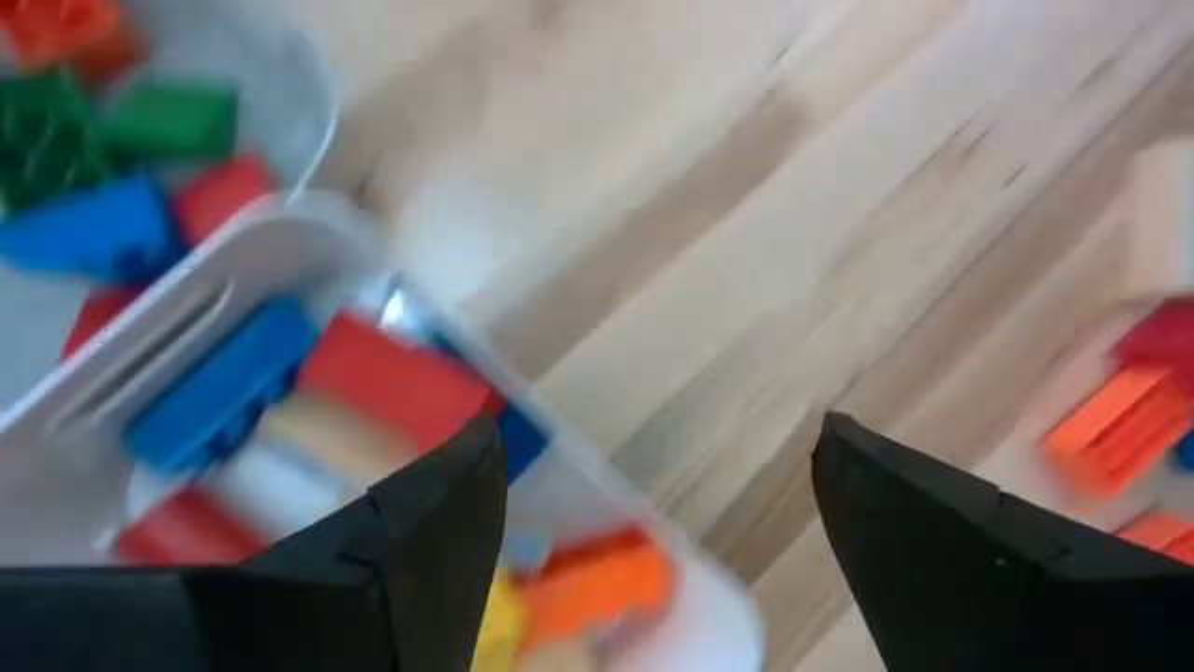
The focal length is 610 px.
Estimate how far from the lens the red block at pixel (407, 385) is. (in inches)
7.6 in

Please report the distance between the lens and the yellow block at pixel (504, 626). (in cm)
20.2 cm

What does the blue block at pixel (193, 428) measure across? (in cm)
2.5 cm

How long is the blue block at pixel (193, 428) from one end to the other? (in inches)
2.6 in

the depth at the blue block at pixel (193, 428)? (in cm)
18.9 cm

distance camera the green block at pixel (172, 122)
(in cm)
20.1 cm

